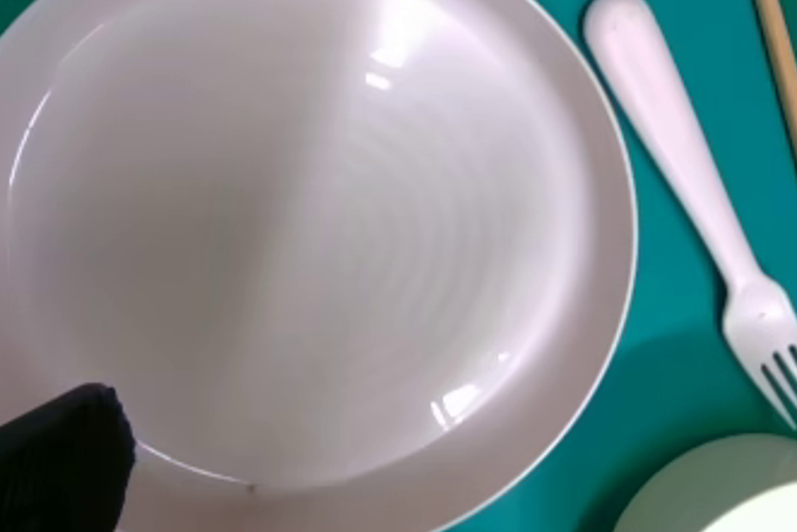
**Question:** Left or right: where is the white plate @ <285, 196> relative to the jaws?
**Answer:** Left for the white plate @ <285, 196>.

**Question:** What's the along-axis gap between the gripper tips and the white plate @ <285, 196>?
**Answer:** Something like 12.4 centimeters.

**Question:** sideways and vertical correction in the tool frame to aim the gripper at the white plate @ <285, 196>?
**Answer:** It's 6.1 centimeters left and 3.8 centimeters down.

